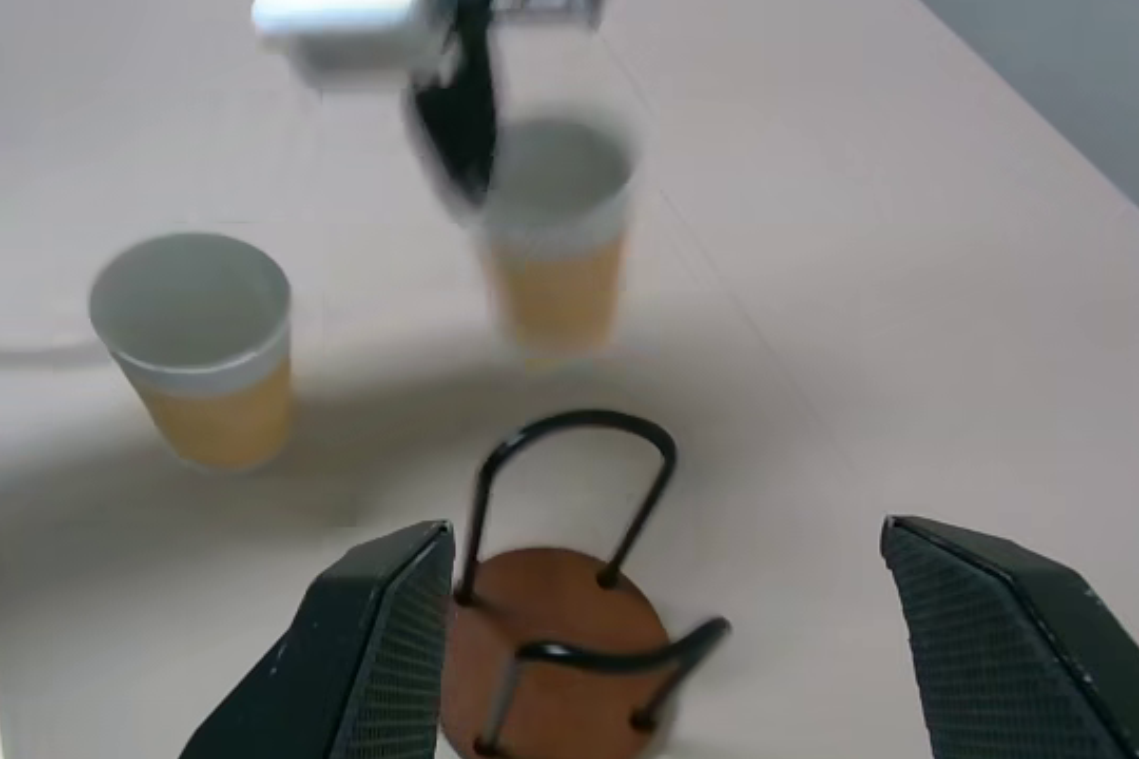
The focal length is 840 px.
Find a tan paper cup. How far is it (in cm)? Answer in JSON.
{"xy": [205, 405], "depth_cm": 31.8}
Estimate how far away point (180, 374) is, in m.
0.30
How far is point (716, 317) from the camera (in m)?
0.47
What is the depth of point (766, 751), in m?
0.34
